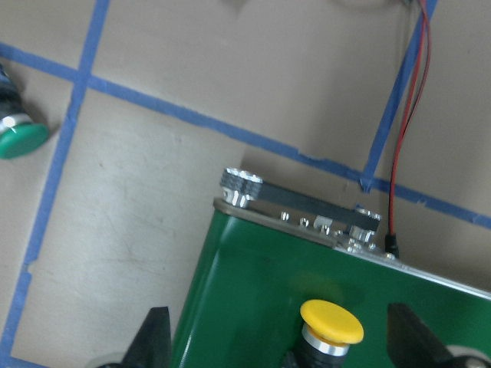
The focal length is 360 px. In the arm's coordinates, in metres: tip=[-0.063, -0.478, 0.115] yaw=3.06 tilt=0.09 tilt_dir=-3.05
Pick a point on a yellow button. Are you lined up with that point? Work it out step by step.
Yellow button: at (330, 321)
Spot straight below the gripper: (258, 265)
Error right in the picture ~ 0.042 m
Error up in the picture ~ -0.035 m
Picture right, in the arm's axes = (cos(yaw), sin(yaw)) = (cos(3.06), sin(3.06)) = (-0.997, 0.082)
Picture up, in the arm's axes = (-sin(yaw), cos(yaw)) = (-0.082, -0.997)
Move = error right * picture right + error up * picture up = 0.042 * (-0.997, 0.082) + (-0.035) * (-0.082, -0.997) = (-0.039, 0.038) m
Target = tip + move = (-0.063, -0.478) + (-0.039, 0.038) = (-0.102, -0.440) m
Length of the move = sqrt((-0.039)**2 + 0.038**2) = 0.054 m
Lined up (within 0.02 m)? 0.054 >= 0.02, so no
